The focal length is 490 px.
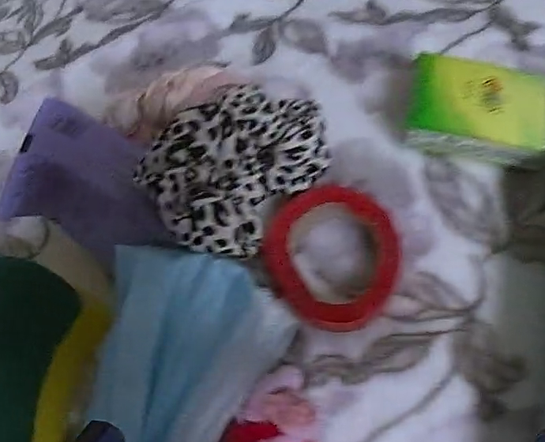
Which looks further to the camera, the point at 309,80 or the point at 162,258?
the point at 309,80

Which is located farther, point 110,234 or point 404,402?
point 110,234

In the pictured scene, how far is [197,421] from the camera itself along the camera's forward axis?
0.15m

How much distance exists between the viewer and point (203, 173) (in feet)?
0.59

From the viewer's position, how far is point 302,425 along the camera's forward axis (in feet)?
0.51

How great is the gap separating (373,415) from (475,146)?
0.397ft

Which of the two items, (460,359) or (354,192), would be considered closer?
(460,359)

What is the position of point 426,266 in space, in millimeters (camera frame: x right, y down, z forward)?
(63, 18, 192)

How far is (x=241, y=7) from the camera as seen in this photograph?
0.891 ft

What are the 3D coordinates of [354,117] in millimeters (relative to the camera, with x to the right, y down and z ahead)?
(39, -50, 229)

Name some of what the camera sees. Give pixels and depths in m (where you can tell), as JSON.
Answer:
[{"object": "green-and-yellow sponge", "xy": [2, 362], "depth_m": 0.176}, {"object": "blue face mask", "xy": [189, 358], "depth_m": 0.165}, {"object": "red ring", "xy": [332, 256]}, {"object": "leopard-print scrunchie", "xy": [231, 172], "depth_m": 0.197}, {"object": "purple cloth", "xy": [71, 177], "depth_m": 0.187}, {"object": "green box", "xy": [477, 110], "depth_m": 0.193}]

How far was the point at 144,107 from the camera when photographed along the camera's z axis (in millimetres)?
220

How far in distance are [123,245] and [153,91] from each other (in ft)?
0.25

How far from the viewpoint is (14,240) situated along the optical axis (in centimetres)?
23.9

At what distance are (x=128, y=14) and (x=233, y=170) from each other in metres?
0.18

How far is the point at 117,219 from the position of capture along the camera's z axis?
19.0 centimetres

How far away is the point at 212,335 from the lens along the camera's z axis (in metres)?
0.17

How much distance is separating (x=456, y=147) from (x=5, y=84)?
0.30m
